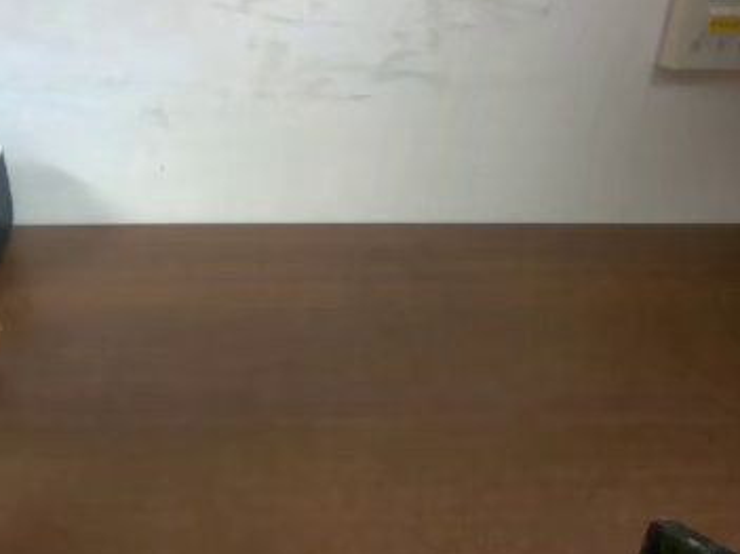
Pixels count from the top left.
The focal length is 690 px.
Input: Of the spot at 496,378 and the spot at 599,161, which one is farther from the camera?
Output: spot at 599,161
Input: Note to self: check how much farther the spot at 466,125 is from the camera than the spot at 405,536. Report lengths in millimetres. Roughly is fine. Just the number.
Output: 306
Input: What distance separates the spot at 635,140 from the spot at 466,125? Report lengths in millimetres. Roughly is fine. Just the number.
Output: 155
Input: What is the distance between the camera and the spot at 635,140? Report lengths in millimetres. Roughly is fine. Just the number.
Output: 645
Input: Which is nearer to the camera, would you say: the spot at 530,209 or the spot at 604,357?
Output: spot at 604,357
